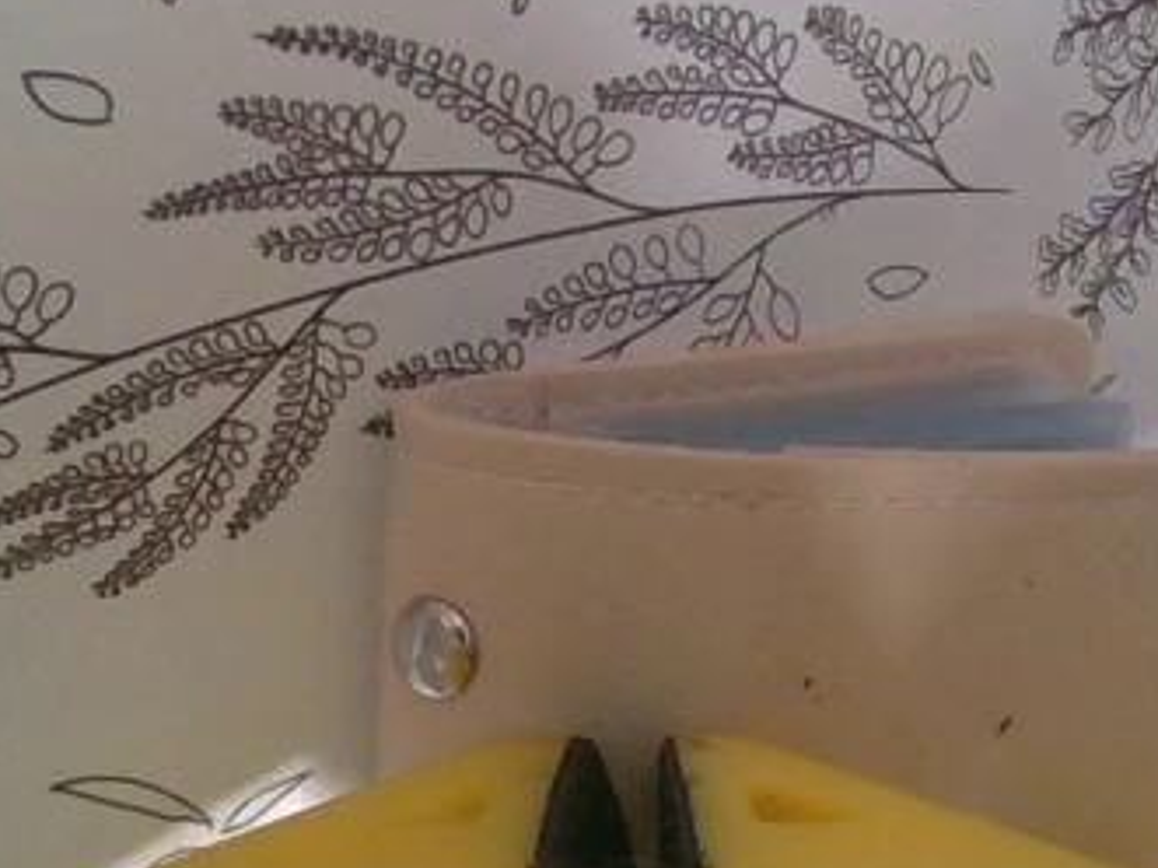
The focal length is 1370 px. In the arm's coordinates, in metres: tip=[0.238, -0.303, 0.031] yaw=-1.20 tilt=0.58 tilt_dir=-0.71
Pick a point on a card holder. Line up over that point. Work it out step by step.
Card holder: at (897, 554)
Spot straight below the gripper: (619, 791)
Gap right in the picture ~ 0.018 m
Gap up in the picture ~ 0.017 m
Picture right, in the arm's axes = (cos(yaw), sin(yaw)) = (cos(-1.20), sin(-1.20)) = (0.362, -0.932)
Picture up, in the arm's axes = (-sin(yaw), cos(yaw)) = (0.932, 0.362)
Move = gap right * picture right + gap up * picture up = 0.018 * (0.362, -0.932) + 0.017 * (0.932, 0.362) = (0.022, -0.011) m
Goal = tip + move = (0.238, -0.303) + (0.022, -0.011) = (0.260, -0.314) m
Length of the move = sqrt(0.022**2 + (-0.011)**2) = 0.025 m
Lined up to begin with (within 0.02 m)? 0.025 >= 0.02, so no
